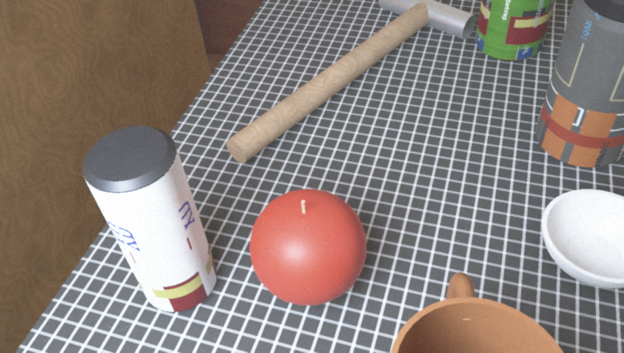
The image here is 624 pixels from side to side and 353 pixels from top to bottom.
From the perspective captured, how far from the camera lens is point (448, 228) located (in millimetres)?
435

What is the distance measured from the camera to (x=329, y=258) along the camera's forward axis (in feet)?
1.146

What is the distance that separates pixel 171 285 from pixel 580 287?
0.917 ft

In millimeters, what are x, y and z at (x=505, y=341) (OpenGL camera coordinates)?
(99, -84, -289)

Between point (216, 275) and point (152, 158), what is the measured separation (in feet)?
0.423

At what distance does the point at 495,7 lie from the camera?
0.538 m

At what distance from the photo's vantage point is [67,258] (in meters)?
0.753

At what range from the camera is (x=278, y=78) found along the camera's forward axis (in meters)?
0.580

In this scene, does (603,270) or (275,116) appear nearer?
(603,270)

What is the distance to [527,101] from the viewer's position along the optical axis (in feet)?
1.741

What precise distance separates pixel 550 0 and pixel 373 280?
0.321 m

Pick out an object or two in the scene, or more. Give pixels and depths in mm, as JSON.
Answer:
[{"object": "hammer", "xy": [349, 70], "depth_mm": 547}, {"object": "bowl", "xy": [587, 236], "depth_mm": 417}, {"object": "can", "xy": [152, 215], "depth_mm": 321}]

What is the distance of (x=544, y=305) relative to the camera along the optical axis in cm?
38.5

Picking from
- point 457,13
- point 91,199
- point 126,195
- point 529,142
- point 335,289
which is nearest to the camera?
point 126,195

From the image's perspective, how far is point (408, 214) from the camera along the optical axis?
44.7cm

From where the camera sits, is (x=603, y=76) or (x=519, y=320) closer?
(x=519, y=320)

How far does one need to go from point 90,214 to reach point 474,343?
0.623 metres

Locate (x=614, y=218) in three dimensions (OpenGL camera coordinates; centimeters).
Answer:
(22.0, -3.1, -41.2)
